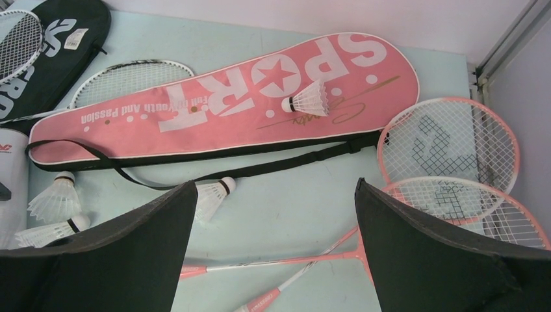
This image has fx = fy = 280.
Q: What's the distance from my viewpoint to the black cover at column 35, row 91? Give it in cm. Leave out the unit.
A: 55.9
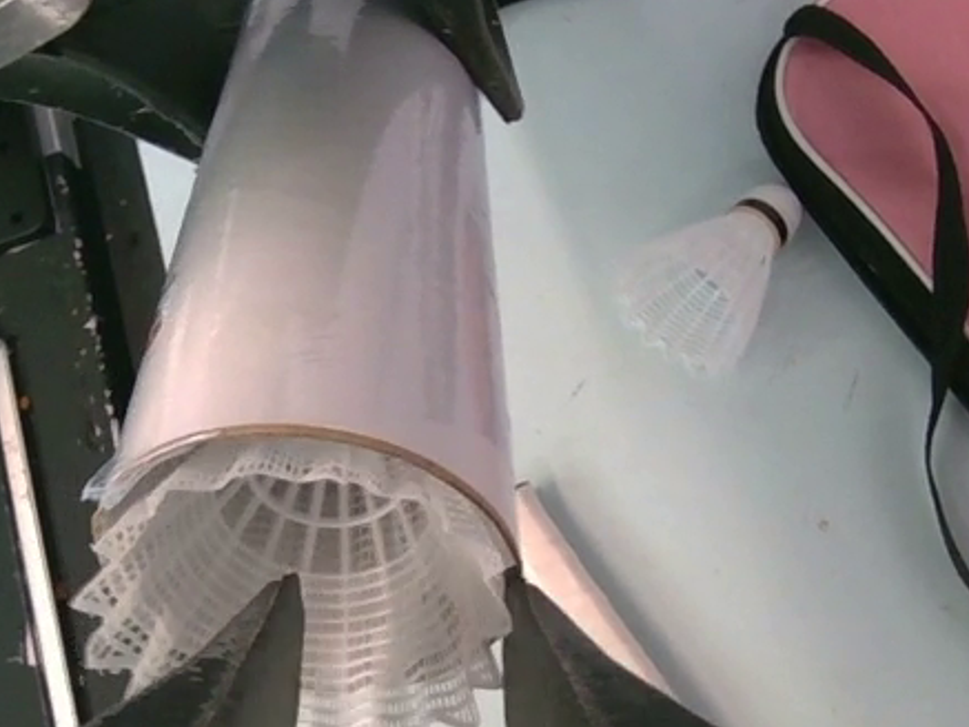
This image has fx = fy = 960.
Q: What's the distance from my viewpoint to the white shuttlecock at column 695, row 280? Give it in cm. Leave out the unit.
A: 37.2
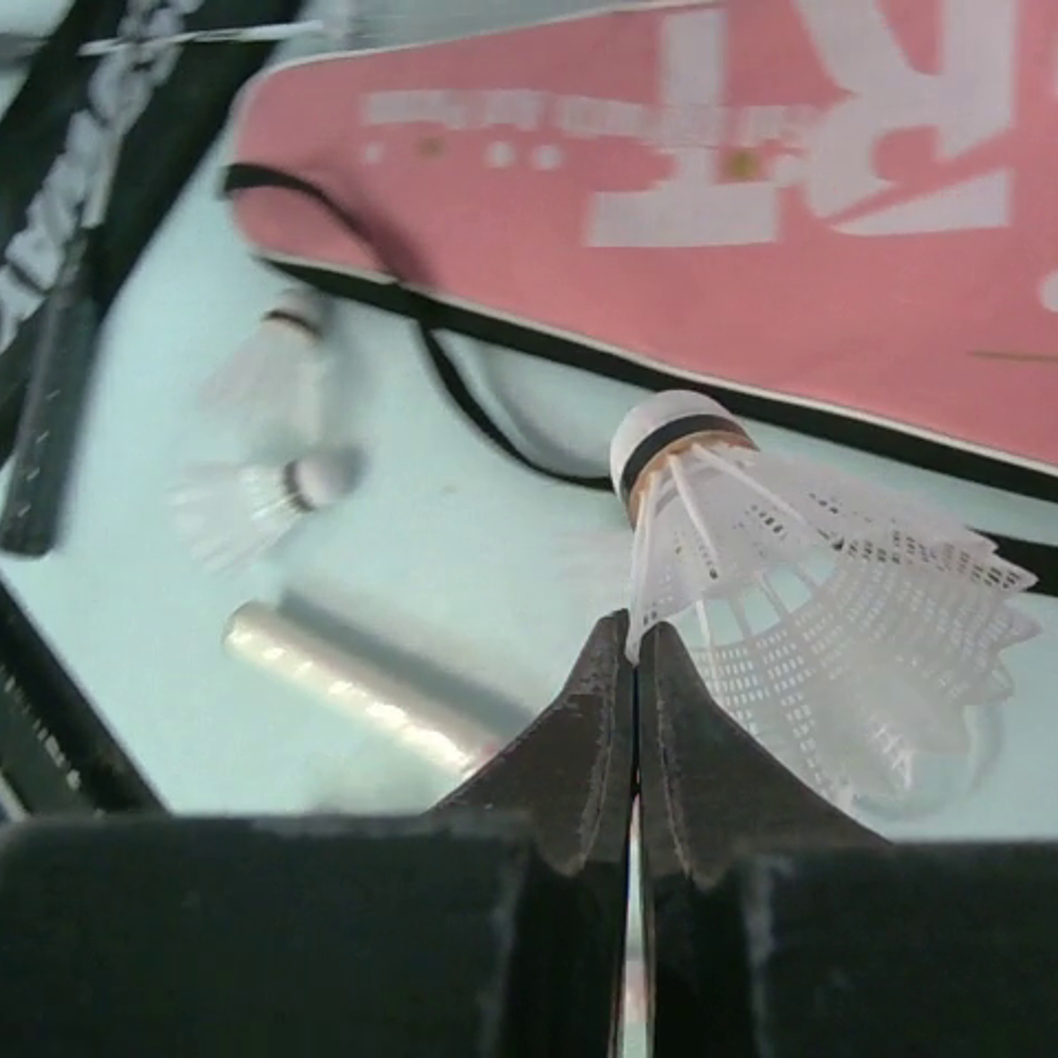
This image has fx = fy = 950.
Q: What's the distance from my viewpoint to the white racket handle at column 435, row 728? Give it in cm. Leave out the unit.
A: 42.3
